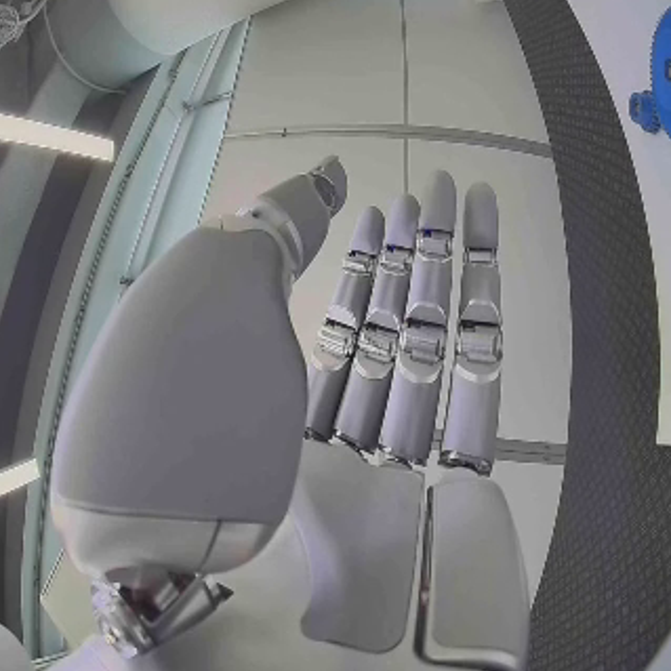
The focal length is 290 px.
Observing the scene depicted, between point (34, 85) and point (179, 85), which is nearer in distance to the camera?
point (34, 85)

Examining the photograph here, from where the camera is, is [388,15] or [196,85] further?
[196,85]

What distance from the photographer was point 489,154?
0.954 m

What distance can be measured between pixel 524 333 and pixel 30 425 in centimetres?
224.2

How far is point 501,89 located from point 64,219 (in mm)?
2386

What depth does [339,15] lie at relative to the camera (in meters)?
1.119

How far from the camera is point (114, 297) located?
1.379m

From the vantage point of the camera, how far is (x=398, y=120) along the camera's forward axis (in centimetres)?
101.1

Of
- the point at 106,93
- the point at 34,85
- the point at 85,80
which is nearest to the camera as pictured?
the point at 34,85

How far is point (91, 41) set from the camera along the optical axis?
82.8 centimetres

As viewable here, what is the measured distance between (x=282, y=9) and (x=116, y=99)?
4.345 feet

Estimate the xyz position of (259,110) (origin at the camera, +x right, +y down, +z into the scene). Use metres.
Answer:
(-0.330, -0.840, 1.125)

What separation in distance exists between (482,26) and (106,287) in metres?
2.371

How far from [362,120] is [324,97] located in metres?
0.209

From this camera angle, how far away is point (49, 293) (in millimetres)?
1075

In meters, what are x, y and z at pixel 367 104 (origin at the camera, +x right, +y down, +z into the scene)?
(0.163, -0.760, 1.040)

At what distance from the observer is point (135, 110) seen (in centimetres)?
131.2

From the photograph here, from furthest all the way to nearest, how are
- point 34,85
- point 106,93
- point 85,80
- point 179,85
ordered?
point 179,85
point 106,93
point 85,80
point 34,85

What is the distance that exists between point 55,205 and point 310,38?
5.516 feet

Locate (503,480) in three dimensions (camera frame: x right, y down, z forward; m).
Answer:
(0.535, 0.374, 0.815)

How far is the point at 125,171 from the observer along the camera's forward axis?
1338 millimetres

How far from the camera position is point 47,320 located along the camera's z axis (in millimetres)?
1046
